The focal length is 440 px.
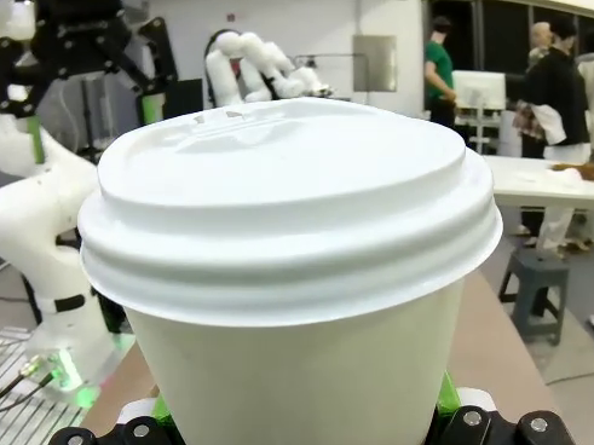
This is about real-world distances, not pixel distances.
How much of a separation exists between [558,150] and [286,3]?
4343 millimetres

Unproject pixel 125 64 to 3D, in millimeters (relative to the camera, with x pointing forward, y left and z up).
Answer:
(318, 135, 127)

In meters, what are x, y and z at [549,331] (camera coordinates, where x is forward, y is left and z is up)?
(1.969, -1.312, -0.547)

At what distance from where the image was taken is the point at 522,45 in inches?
210.48

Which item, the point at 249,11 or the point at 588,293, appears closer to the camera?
the point at 588,293

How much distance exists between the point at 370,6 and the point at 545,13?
8.466 ft

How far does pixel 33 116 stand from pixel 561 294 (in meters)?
2.267

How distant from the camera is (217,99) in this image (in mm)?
2058

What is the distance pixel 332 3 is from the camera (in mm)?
5493

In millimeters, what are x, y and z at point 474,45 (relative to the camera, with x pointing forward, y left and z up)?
(5488, -2487, 2489)

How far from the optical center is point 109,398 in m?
0.515

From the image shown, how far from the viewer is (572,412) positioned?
4.763 feet

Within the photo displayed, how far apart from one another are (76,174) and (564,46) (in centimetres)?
297.0

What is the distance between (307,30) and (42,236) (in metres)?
5.670

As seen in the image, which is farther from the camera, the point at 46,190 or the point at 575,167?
the point at 575,167

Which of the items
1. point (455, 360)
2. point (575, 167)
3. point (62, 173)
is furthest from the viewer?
point (575, 167)

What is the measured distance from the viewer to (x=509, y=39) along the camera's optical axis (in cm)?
534.8

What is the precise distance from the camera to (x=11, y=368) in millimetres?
762

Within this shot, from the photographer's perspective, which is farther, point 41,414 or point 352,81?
point 352,81

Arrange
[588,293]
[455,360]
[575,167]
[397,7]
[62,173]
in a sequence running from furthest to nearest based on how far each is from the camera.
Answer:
1. [397,7]
2. [588,293]
3. [575,167]
4. [62,173]
5. [455,360]

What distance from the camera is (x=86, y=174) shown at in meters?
0.690

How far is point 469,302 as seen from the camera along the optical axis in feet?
2.317

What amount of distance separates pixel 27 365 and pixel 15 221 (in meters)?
0.289
